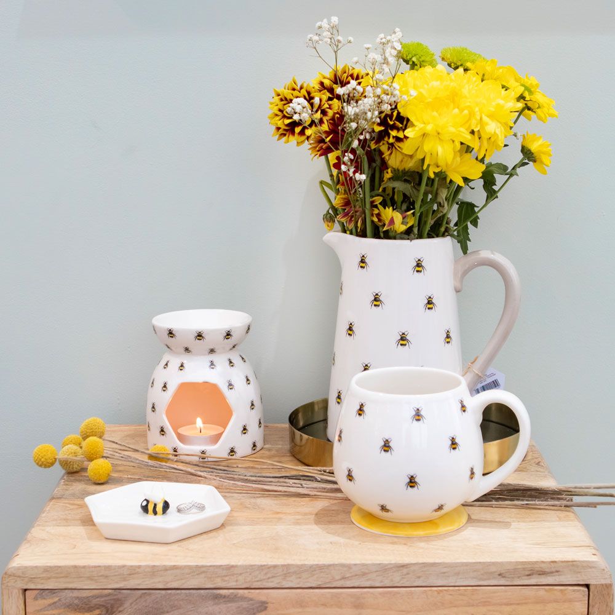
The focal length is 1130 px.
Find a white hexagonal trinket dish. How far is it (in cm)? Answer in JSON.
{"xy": [161, 527], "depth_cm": 77.5}
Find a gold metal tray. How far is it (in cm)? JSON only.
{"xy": [323, 449], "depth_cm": 90.7}
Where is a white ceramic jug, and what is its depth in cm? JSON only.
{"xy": [406, 309], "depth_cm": 88.1}
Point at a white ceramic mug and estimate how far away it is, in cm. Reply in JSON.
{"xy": [416, 443], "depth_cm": 76.2}
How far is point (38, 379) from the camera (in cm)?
105.3
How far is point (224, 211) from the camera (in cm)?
102.5
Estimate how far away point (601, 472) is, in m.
1.07
